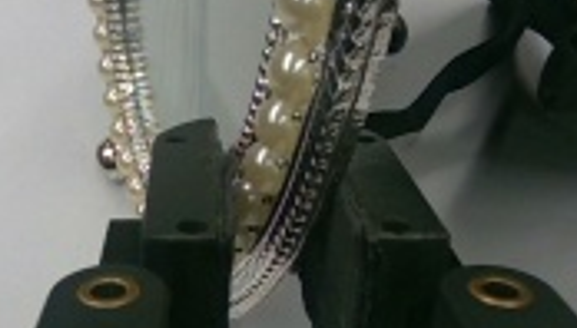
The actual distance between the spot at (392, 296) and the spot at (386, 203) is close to 0.5 inches.
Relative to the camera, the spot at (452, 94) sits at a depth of 7.4 inches.
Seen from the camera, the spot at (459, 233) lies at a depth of 6.4 inches.
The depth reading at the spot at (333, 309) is 3.6 inches.
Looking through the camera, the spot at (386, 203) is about 3.5 inches away.
